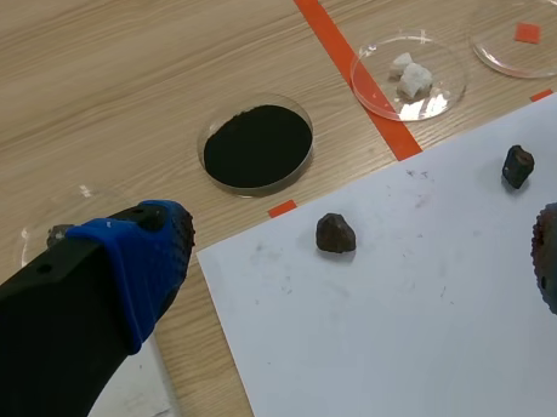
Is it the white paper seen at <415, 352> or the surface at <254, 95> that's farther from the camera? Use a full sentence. Comparing the surface at <254, 95> and the white paper seen at <415, 352>, the more distant object is the surface at <254, 95>.
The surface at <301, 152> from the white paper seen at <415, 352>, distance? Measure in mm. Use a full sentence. In the real scene, the surface at <301, 152> and the white paper seen at <415, 352> are separated by 164mm, point to point.
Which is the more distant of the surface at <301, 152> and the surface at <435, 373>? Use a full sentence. As for the surface at <301, 152> and the surface at <435, 373>, the farther away is the surface at <301, 152>.
